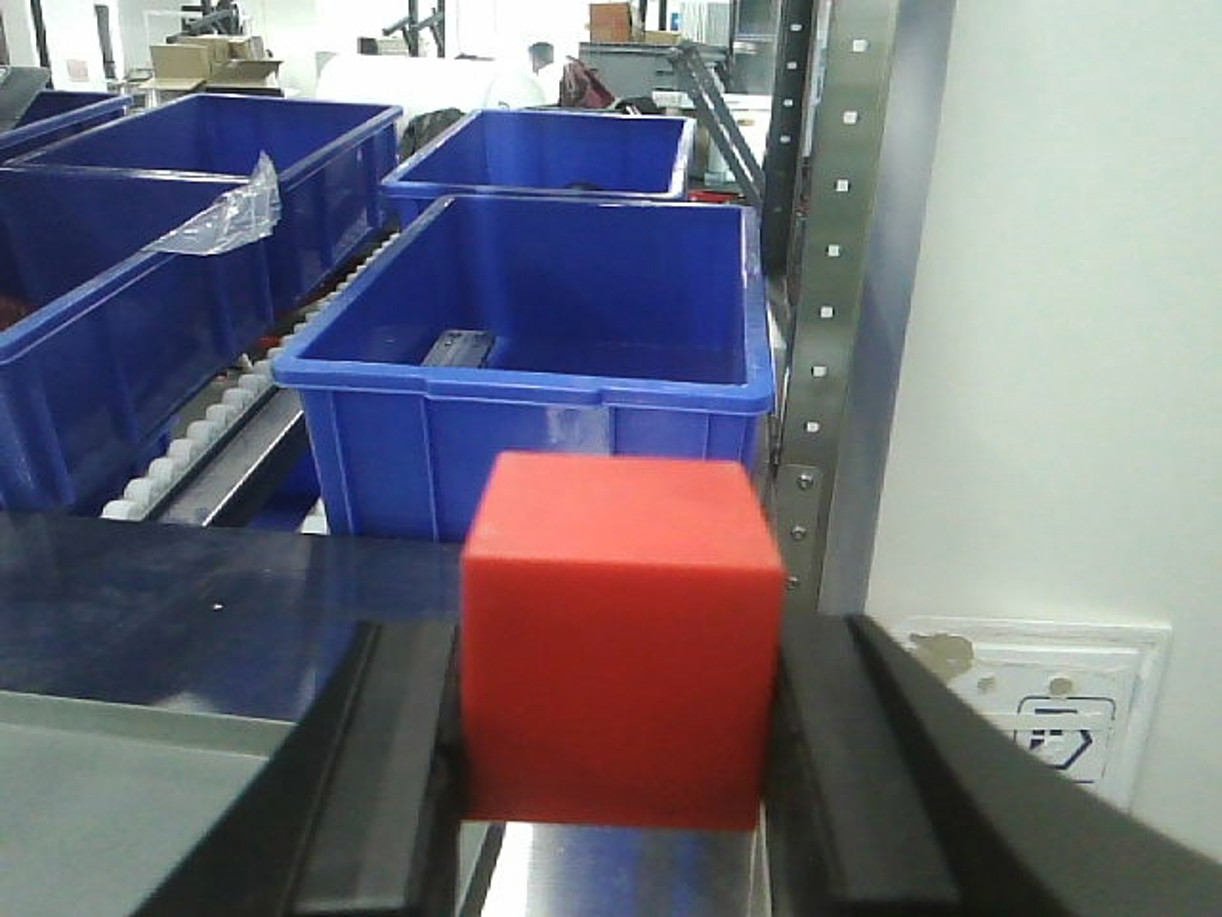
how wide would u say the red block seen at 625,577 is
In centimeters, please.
approximately 3.2 cm
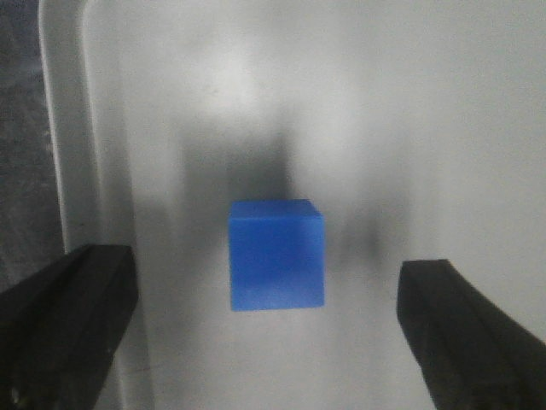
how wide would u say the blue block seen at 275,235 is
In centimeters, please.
approximately 3.4 cm
